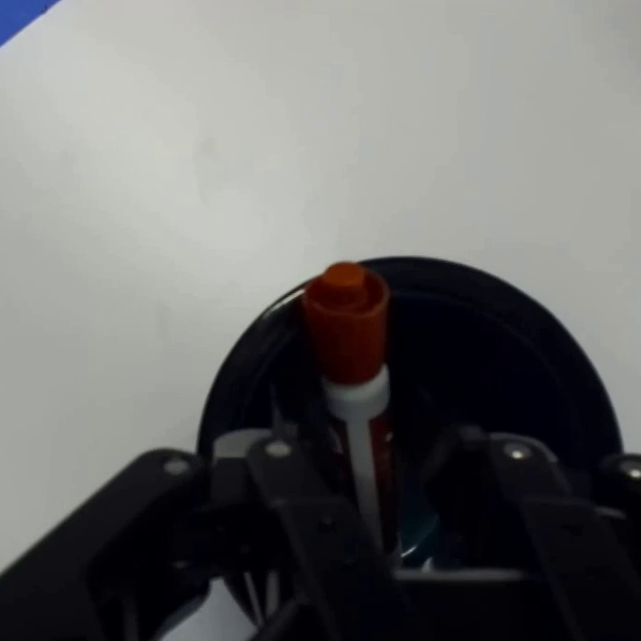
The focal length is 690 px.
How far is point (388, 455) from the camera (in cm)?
18.2
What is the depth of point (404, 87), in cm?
27.7
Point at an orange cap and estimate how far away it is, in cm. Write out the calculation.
Position in the image: (347, 295)
Opposite edges: (339, 382), (348, 262)
Size in pixels = √((348 − 339)² + (382 − 262)²) = 120 px
Physical size ≈ 2.8 cm
Distance = focal length × physical size ÷ size in pixels = 690 × 2.8 ÷ 120 = 16.1 cm
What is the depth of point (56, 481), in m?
0.24
